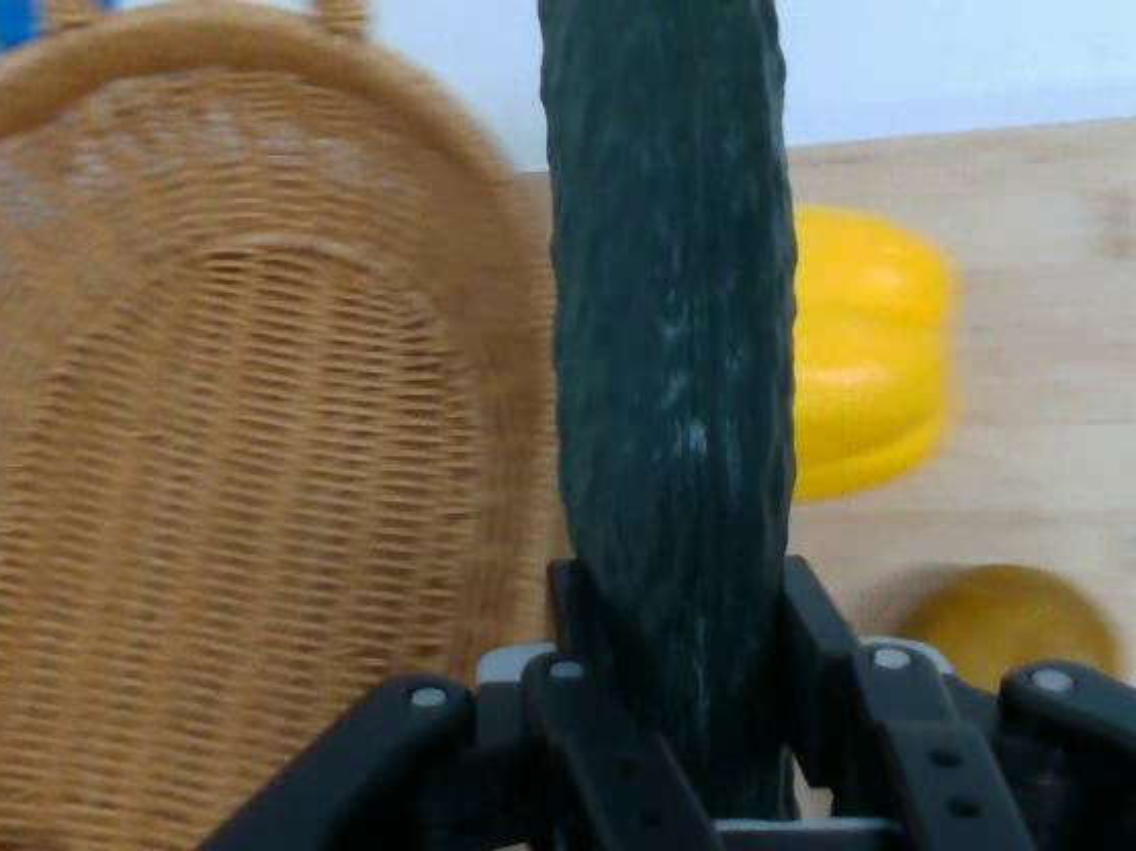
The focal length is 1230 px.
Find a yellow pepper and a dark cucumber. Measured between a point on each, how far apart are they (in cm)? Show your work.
Yellow pepper: pixel (866, 348), depth ≈ 31.9 cm
Dark cucumber: pixel (670, 369), depth ≈ 16.4 cm
Gap across the image ≈ 7.7 cm
Depth gap = 31.9 - 16.4 = 15.5 cm
Straight-line distance = √(gap across the image² + depth gap²) = √(7.7² + 15.5²) = 17.3 cm
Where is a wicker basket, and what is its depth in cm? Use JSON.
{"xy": [175, 532], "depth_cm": 41.1}
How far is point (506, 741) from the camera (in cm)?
14.4
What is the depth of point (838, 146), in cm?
39.5
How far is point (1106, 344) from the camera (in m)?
0.36
